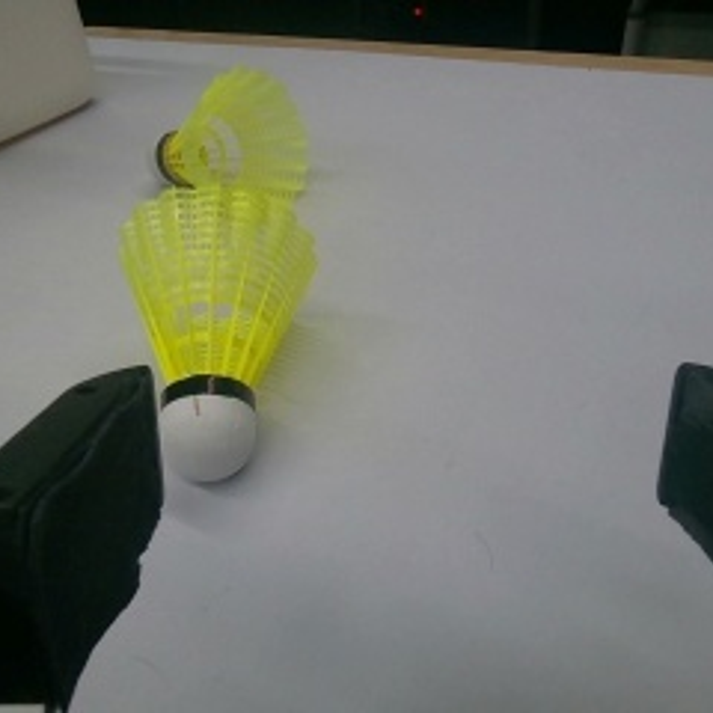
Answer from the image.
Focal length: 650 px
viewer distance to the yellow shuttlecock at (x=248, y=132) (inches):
12.0
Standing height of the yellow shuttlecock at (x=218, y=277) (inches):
2.2
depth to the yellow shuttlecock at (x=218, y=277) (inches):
7.4
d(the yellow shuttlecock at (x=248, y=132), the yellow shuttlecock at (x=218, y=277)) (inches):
5.6
